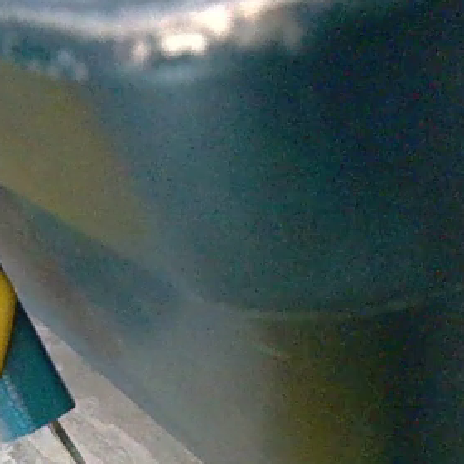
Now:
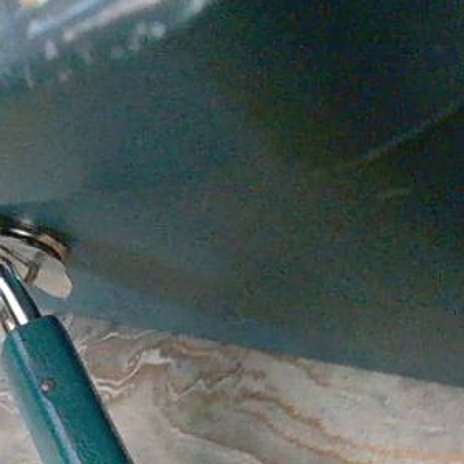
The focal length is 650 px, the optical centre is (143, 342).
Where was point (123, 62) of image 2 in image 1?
moved
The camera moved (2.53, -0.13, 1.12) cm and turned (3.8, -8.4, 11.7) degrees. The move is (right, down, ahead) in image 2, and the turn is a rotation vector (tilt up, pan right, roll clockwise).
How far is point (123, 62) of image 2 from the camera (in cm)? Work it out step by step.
Match in image 1: it moved, so can't triangulate
Depth ≈ 4.0 cm
